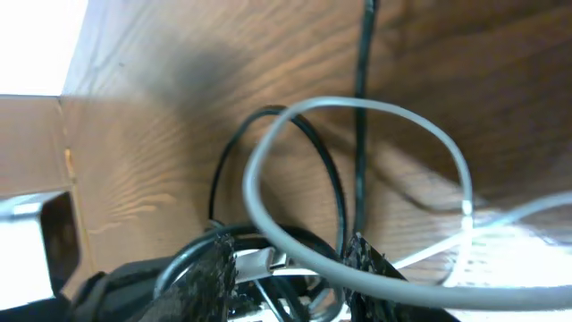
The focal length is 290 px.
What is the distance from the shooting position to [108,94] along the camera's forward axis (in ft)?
1.41

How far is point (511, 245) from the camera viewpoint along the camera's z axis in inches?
4.35

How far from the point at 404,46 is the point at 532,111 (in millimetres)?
55

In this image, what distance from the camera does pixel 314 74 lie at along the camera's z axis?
0.17 meters

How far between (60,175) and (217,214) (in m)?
0.63

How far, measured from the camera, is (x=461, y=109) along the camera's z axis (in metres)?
0.12

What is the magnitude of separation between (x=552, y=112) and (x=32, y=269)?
0.21m

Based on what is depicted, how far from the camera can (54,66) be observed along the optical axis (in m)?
0.59

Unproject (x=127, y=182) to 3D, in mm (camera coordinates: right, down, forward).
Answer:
(-225, 33, 416)

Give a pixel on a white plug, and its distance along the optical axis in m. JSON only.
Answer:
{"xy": [269, 262], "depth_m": 0.138}

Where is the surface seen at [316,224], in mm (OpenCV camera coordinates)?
(20, 40, 177)

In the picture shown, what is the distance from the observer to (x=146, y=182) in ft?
1.19

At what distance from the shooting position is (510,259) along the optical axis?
11.1cm

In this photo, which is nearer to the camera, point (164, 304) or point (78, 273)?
point (164, 304)

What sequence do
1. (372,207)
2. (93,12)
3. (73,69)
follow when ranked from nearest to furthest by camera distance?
(372,207) < (93,12) < (73,69)

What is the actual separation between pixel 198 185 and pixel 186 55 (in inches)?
4.68

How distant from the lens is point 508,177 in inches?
4.28

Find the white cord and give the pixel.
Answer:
(360, 103)

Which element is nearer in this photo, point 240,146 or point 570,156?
point 570,156
